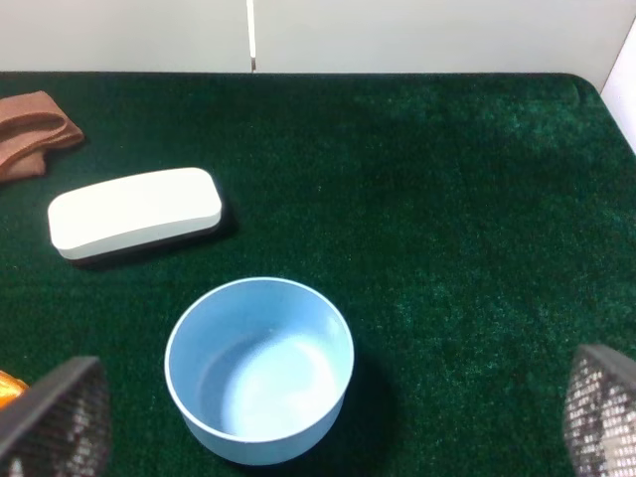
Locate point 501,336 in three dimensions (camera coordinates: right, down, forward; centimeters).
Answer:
(13.4, 7.2, 45.0)

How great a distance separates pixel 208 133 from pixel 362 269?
219 mm

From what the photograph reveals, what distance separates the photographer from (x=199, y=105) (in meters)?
0.619

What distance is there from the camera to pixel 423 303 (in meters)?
0.466

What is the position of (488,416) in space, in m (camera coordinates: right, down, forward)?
(0.112, 0.118, 0.407)

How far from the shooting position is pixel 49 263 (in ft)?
1.561

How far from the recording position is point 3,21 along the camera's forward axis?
63.8 centimetres

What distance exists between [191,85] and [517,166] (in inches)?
13.46

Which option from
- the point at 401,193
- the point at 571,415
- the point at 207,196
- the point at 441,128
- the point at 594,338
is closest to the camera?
the point at 571,415

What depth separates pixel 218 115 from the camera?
2.002 feet

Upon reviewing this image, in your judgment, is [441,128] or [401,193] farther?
[441,128]

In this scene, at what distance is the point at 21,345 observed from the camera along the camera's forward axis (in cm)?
42.7

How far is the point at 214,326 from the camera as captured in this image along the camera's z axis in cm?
41.4

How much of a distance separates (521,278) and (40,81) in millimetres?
513

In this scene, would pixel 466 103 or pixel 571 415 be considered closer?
pixel 571 415

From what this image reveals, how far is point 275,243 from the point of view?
499 millimetres

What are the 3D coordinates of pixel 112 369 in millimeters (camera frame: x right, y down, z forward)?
(-142, 89, 417)

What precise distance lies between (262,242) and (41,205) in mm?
192

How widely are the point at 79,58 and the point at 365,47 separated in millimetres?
315

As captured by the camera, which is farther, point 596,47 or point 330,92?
point 596,47

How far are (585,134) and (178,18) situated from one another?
17.28 inches

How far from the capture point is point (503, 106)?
0.643 meters

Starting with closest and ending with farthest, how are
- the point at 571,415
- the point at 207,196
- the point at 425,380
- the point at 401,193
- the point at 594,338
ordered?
1. the point at 571,415
2. the point at 425,380
3. the point at 594,338
4. the point at 207,196
5. the point at 401,193
